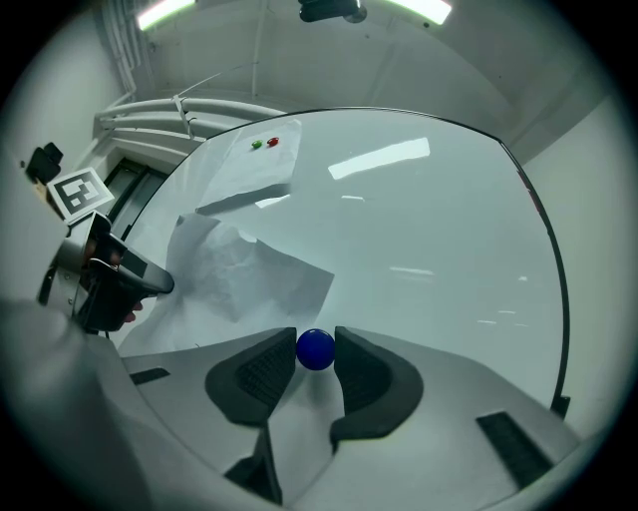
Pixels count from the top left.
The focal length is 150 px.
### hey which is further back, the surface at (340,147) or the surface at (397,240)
The surface at (340,147)

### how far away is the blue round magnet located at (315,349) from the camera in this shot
About 10.0cm

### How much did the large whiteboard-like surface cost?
Can't tell from the photo

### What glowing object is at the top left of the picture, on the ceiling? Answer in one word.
Light

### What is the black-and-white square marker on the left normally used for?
It is normally used to help a camera track position and orientation.

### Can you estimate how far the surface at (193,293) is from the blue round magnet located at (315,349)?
About 16.5cm

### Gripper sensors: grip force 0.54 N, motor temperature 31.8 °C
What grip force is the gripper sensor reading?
0.54 N

